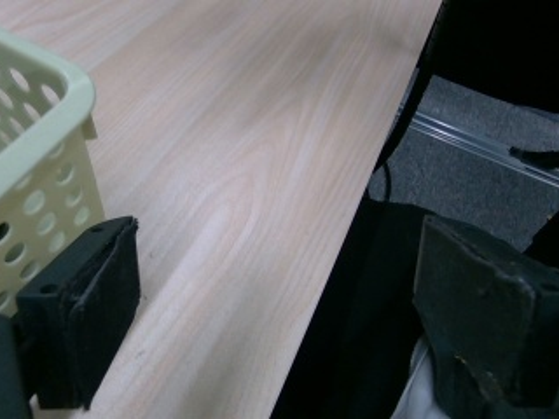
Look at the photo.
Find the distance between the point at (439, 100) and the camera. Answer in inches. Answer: 57.6
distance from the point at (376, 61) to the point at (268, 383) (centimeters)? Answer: 24.7
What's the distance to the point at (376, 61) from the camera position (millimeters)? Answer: 299
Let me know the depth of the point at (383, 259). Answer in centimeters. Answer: 31.5
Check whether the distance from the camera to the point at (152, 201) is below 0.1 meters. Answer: No.
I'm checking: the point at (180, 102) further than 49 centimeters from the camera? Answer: No.
